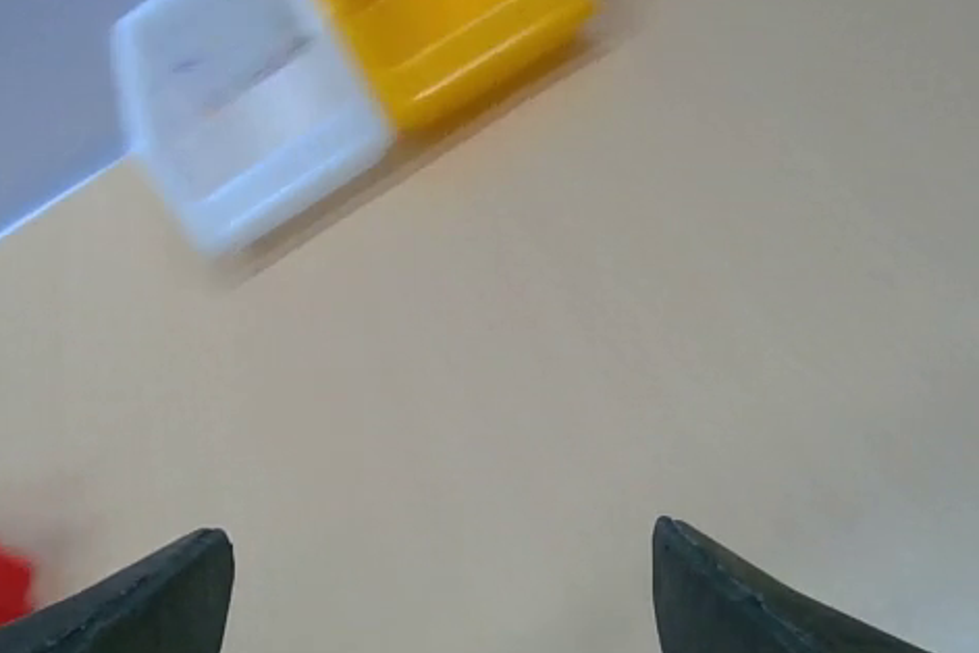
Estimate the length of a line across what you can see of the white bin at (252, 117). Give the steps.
Actual size ≈ 12.1 cm
Edges: (137, 155), (335, 33)
Apparent size = √((335 - 137)² + (155 - 33)²) = 233 px
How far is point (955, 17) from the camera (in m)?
0.349
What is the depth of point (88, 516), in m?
0.431
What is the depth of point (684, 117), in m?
0.386
